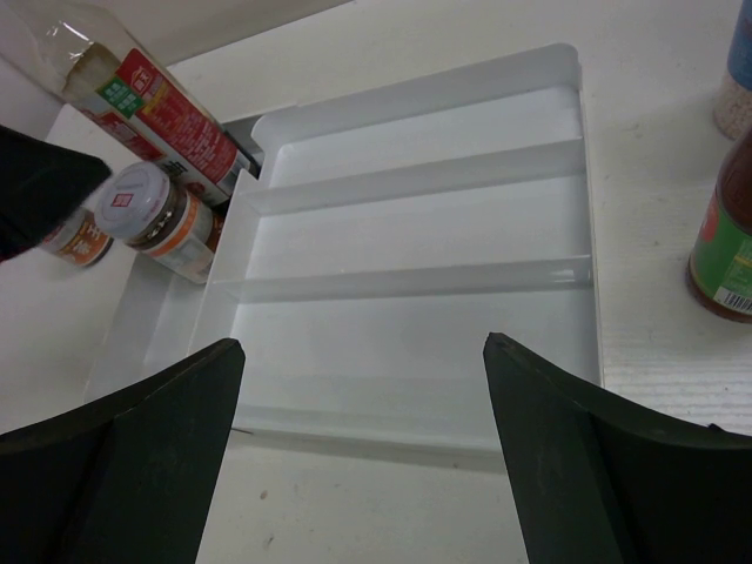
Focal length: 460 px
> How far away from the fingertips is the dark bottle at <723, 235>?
around 15.7 centimetres
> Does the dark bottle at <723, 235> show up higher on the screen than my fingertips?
yes
